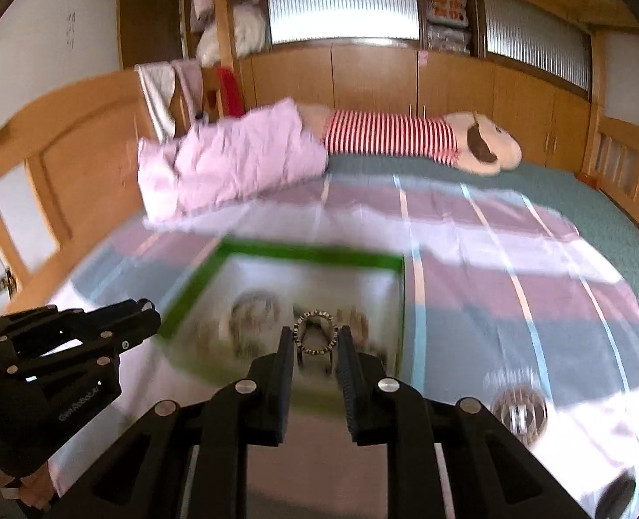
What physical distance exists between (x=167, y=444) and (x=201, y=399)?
0.272m

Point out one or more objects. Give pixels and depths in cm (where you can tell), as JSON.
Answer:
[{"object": "green-rimmed tray", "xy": [309, 255], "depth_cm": 38.6}, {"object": "beaded bracelet", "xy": [315, 312]}]

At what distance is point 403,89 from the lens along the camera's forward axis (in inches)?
39.20

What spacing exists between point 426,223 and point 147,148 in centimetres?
77.9

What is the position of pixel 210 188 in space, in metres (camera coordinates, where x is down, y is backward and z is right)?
(-0.182, -0.631, -0.277)

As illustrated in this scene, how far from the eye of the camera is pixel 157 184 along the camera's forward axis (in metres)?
0.607

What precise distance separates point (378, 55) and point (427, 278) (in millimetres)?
1071

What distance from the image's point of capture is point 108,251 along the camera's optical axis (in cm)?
53.7

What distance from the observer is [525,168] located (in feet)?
3.015

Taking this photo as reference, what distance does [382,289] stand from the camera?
1.273ft

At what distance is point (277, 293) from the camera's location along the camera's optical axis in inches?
16.06

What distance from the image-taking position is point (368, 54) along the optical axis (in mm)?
927

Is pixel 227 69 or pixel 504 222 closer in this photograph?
pixel 504 222

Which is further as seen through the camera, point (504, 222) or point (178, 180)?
point (178, 180)

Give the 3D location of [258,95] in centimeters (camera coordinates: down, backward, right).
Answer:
(-80.6, -112.2, -29.5)

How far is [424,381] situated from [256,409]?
266 millimetres

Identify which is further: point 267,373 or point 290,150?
point 290,150

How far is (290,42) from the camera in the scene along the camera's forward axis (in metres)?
0.992
